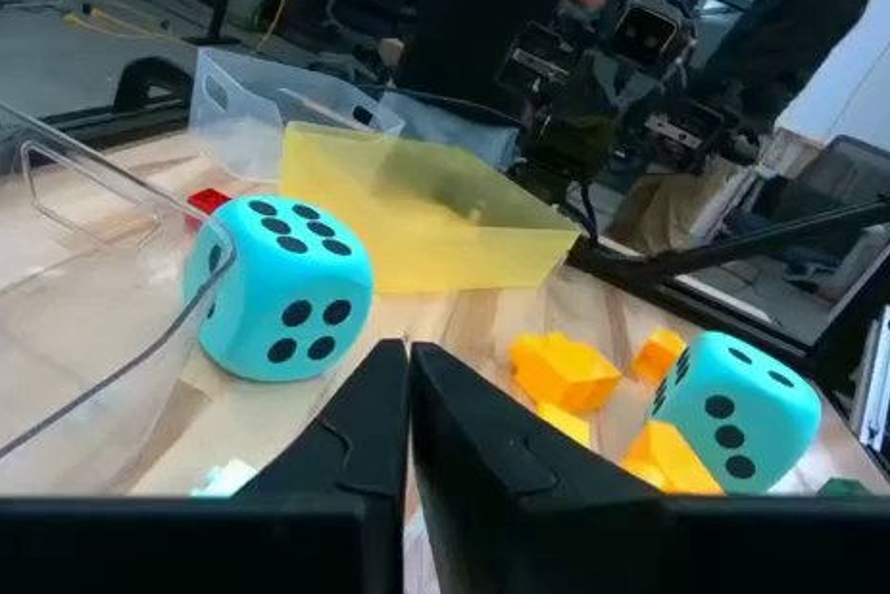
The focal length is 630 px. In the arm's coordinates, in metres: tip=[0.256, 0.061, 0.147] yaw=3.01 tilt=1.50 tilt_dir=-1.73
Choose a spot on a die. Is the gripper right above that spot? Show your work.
Die: pixel (295, 297)
Where the gripper would land: below the picture
Error right in the picture ≈ -0.009 m
Error up in the picture ≈ 0.189 m
Picture right, in the arm's axes = (cos(yaw), sin(yaw)) = (cos(3.01), sin(3.01)) = (-0.991, 0.131)
Picture up, in the arm's axes = (-sin(yaw), cos(yaw)) = (-0.131, -0.991)
Move = error right · picture right + error up · picture up = -0.009 · (-0.991, 0.131) + 0.189 · (-0.131, -0.991) = (-0.016, -0.188) m
Goal = tip + move = (0.256, 0.061) + (-0.016, -0.188) = (0.240, -0.127) m
Distance to move = √((-0.016)² + (-0.188)²) = 0.189 m
Lined up (within 0.02 m)? 0.189 ≥ 0.02, so no
